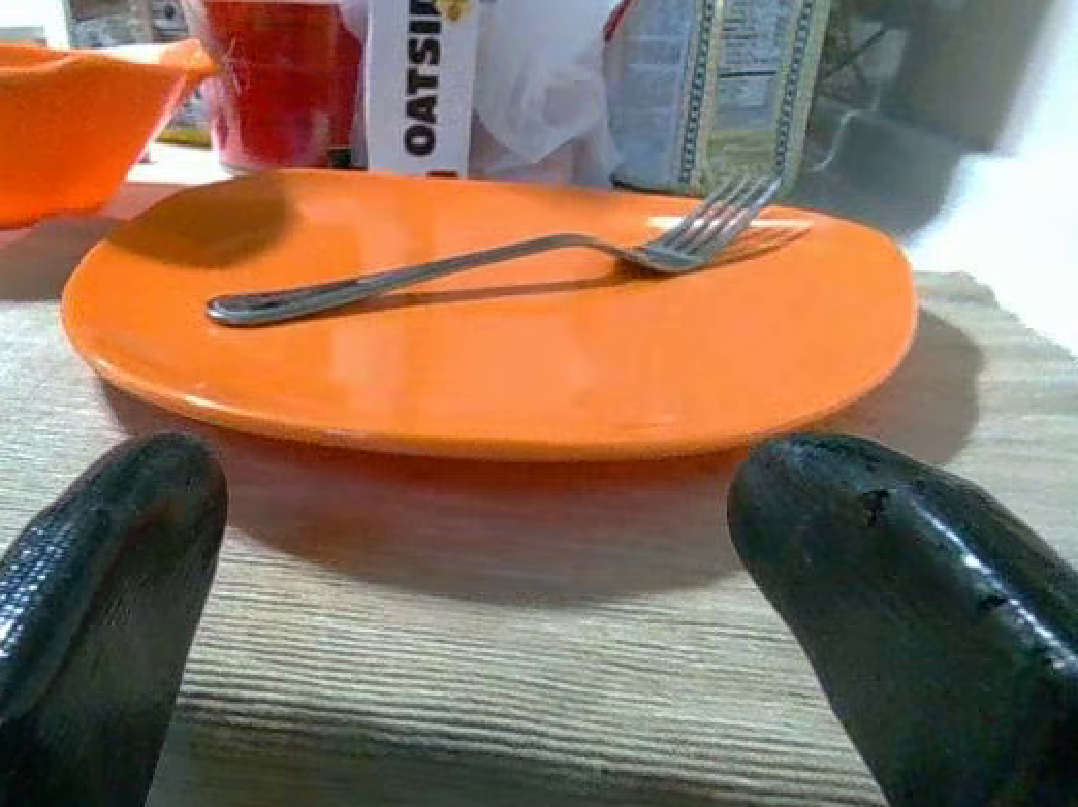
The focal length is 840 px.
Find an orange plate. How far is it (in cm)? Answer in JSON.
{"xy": [488, 366], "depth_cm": 18.0}
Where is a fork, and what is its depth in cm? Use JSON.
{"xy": [732, 209], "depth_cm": 25.7}
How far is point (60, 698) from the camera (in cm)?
6.0
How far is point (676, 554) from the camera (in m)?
0.128
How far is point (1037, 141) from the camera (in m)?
0.283
